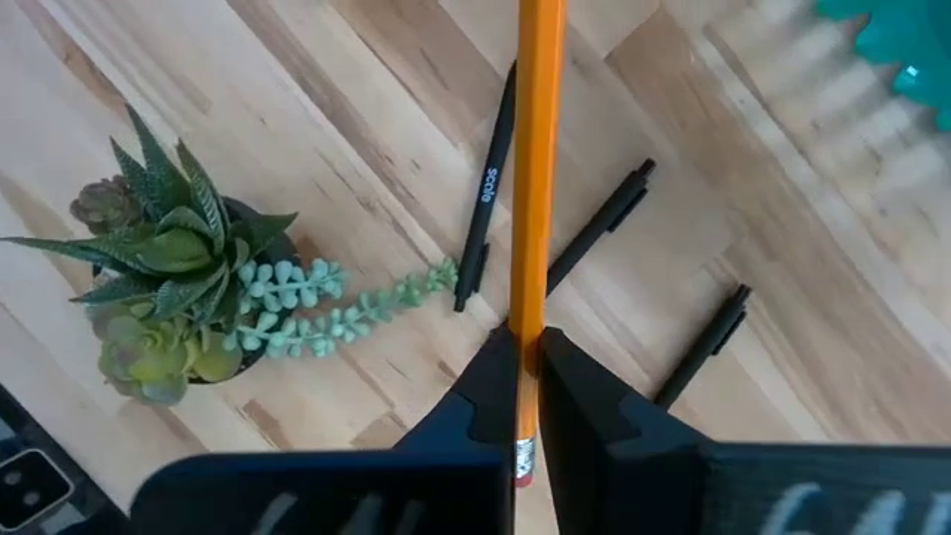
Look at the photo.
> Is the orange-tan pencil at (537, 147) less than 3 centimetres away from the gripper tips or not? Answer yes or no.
No.
